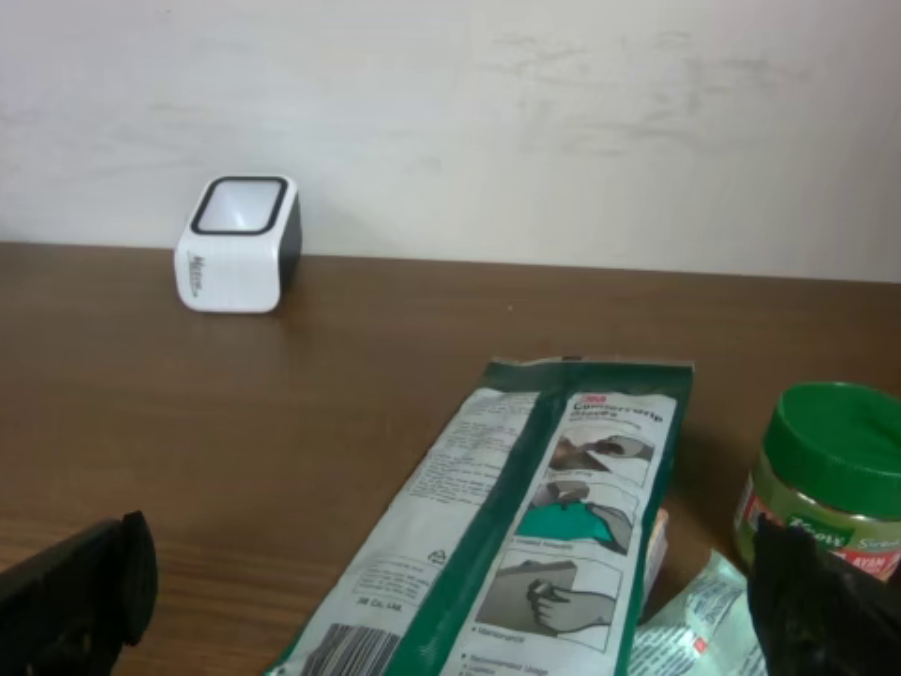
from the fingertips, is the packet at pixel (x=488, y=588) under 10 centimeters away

No

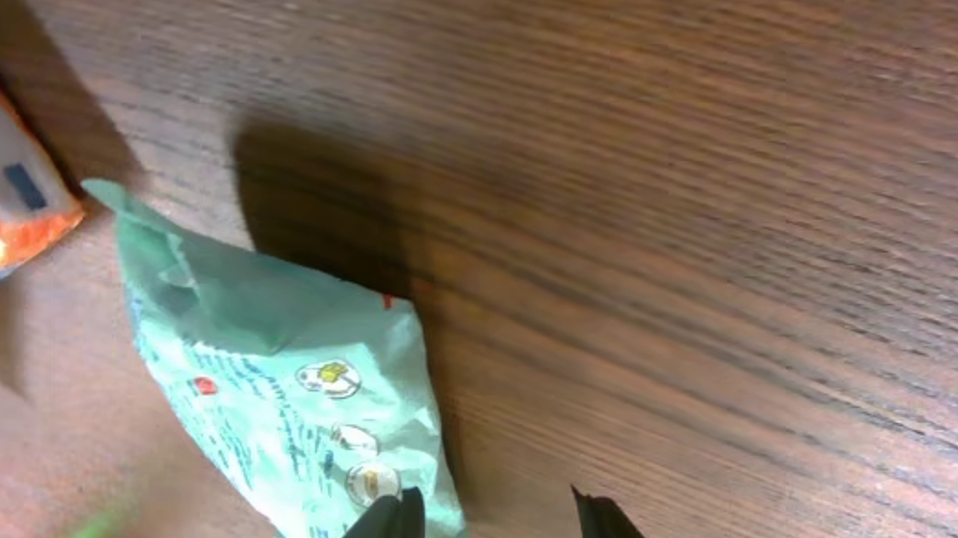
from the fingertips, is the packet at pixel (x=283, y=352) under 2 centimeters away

No

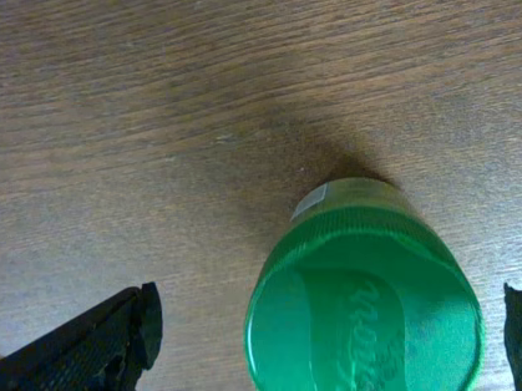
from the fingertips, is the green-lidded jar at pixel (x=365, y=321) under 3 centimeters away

Yes

